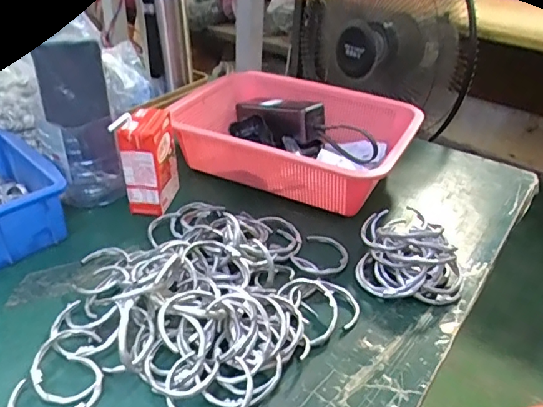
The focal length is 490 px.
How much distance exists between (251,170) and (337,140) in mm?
173

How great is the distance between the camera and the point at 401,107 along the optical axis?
0.627 meters

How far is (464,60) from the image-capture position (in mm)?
702

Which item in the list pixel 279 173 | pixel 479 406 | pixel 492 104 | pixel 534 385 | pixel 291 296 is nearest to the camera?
pixel 291 296

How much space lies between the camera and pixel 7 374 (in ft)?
1.262

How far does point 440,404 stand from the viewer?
1141 mm

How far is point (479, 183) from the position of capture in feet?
2.085

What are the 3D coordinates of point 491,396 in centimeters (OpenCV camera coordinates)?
(54.2, 47.6, 120.4)

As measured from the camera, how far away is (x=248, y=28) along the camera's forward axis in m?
0.701

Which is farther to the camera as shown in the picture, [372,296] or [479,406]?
[479,406]

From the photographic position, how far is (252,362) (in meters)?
0.380

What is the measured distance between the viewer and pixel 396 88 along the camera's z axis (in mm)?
863

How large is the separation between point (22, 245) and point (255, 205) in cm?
26.1

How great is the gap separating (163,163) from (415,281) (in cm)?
30.3

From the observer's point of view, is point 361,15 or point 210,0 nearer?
point 361,15

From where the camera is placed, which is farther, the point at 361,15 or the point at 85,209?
the point at 361,15

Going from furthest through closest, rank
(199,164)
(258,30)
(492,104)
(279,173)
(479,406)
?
(492,104), (479,406), (258,30), (199,164), (279,173)

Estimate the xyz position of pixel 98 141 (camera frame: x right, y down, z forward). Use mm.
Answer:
(-202, -72, 570)

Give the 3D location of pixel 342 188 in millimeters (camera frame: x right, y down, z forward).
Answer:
(77, -16, 530)

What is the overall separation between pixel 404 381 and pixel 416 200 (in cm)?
27.7

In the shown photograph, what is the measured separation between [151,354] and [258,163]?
0.829ft

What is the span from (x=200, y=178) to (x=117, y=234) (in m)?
0.142

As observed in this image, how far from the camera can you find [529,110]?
5.736 feet
